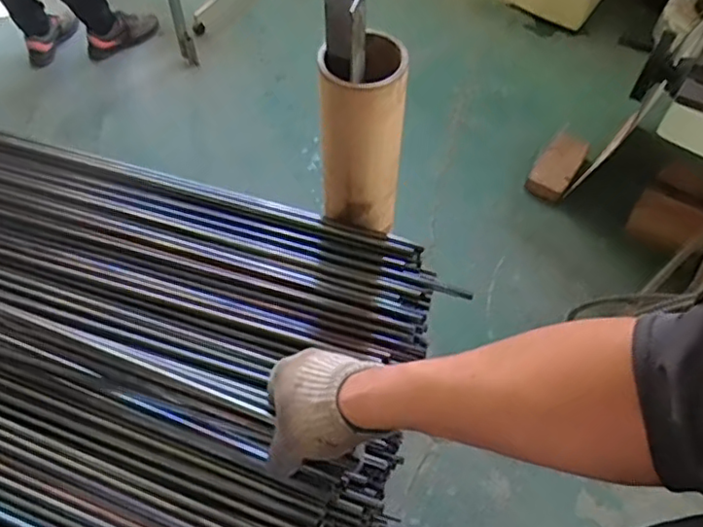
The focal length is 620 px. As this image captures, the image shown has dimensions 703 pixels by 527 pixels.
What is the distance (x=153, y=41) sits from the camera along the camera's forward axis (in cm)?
232.9

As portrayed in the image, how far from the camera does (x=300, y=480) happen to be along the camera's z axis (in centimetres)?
58.6

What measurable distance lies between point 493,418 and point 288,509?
10.04 inches

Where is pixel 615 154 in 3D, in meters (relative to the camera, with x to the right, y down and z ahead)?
(0.750, -0.312, 1.815)

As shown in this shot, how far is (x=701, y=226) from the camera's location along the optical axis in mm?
1634

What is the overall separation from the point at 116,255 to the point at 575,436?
1.836 feet

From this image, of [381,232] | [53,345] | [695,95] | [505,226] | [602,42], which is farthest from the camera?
[602,42]

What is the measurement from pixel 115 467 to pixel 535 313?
1.35 metres

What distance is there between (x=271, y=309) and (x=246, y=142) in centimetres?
134.4

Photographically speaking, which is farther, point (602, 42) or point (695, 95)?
point (602, 42)

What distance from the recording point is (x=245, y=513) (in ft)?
1.91

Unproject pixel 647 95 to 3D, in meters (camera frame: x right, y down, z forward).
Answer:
(0.666, -0.379, 1.440)

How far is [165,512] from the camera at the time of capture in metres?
0.59

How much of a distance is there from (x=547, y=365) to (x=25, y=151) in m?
0.73

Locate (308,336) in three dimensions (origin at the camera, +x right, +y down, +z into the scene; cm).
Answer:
(-4.7, 8.1, 68.1)

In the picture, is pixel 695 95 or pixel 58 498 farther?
pixel 695 95

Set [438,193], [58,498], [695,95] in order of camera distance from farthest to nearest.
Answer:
[438,193] → [695,95] → [58,498]

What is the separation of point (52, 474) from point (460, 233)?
1.41 m

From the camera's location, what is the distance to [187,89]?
2167mm

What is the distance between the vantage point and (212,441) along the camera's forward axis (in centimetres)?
61.7

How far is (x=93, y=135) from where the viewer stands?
78.55 inches

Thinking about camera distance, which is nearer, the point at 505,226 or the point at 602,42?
the point at 505,226

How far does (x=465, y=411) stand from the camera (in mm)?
436
